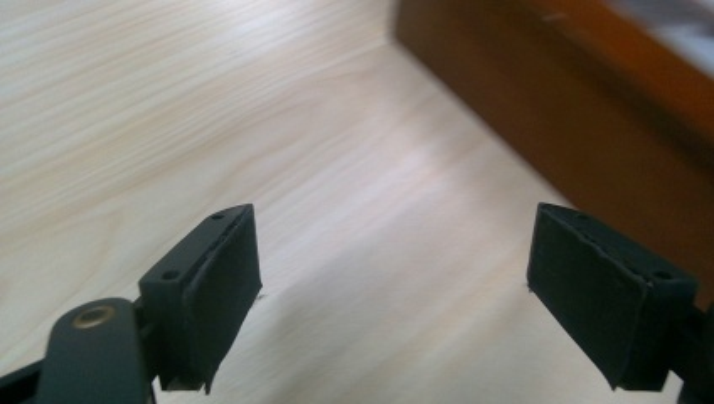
(1) So is the box wall at (571, 127) further from the camera than 18 centimeters, would you say? Yes or no?
Solution: no
(2) Can you measure the box wall at (571, 127) to the spot at (106, 74)? (Unit: centimetres)
Solution: 20.1 centimeters
(3) Along the camera's viewing axis, how much farther is the spot at (463, 318) than the spot at (664, 127)? (Unit: centimetres)
Solution: Close to 2.8 centimeters.
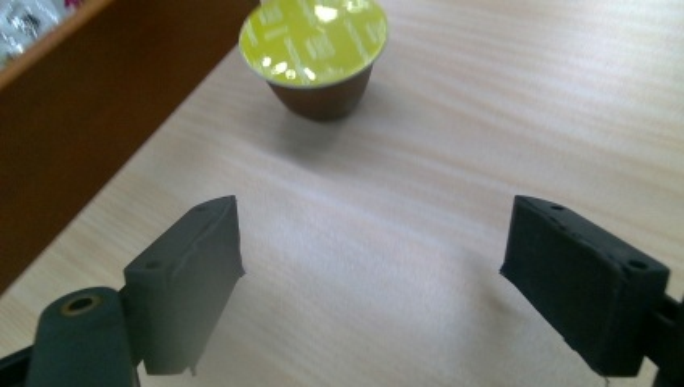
(4) So is the spot at (400, 226) further from the camera than 30 centimeters, would you say? Yes or no?
Solution: no
(5) Can you measure the spot at (352, 349) to the yellow-lidded capsule at (318, 49)? (Unit: centimetres)
Solution: 9.7 centimeters
(6) Along the camera's viewing axis, how much farther is the spot at (633, 207) than the spot at (552, 250)? (Unit: centimetres)
Solution: Close to 4.7 centimeters.
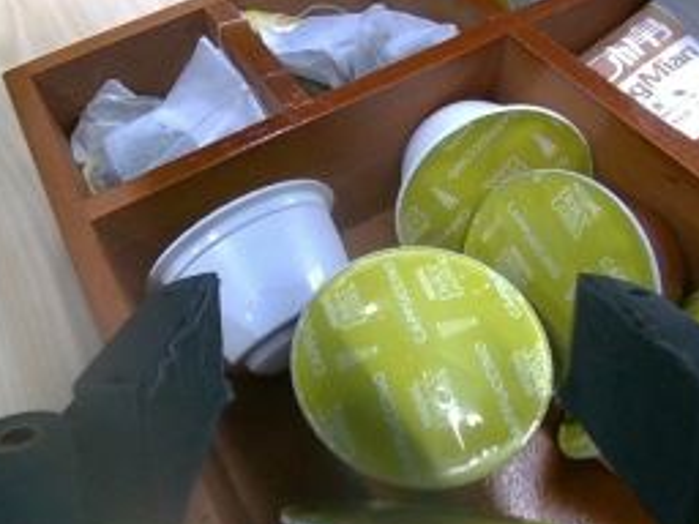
(7) So is the green-lidded capsule at (421, 367) further from the camera than 20 centimeters, would you say? Yes or no?
Solution: no
(8) Can you measure the green-lidded capsule at (421, 367) to the spot at (208, 244)? (Unit: centimetres)
Solution: 5.3 centimeters
